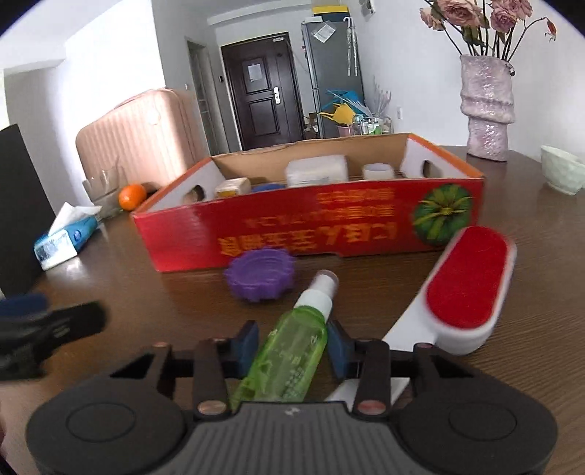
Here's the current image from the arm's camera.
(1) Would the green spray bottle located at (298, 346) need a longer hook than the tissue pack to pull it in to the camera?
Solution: no
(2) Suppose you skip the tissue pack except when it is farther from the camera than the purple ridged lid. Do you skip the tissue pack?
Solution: no
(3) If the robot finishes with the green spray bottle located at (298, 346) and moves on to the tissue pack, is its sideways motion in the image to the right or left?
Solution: left
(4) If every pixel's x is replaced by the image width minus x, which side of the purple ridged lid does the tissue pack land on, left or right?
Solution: right
